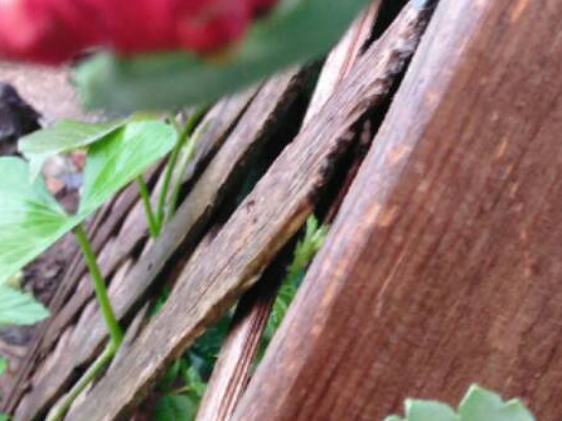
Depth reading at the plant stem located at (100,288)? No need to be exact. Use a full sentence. The camera is separated from the plant stem located at (100,288) by 481 mm.
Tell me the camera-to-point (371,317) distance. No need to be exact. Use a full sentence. In this image, the depth of point (371,317) is roughly 245 mm.
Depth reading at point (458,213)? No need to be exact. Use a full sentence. The camera is separated from point (458,213) by 239 mm.
